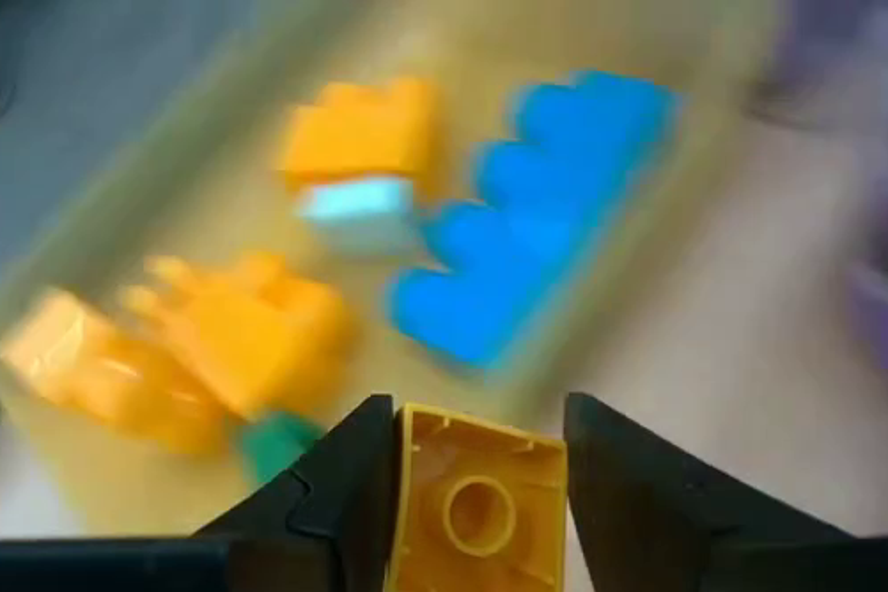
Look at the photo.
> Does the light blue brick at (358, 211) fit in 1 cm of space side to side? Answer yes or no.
No.
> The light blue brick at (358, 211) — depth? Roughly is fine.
22 cm.
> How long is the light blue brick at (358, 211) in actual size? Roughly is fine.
4 cm.
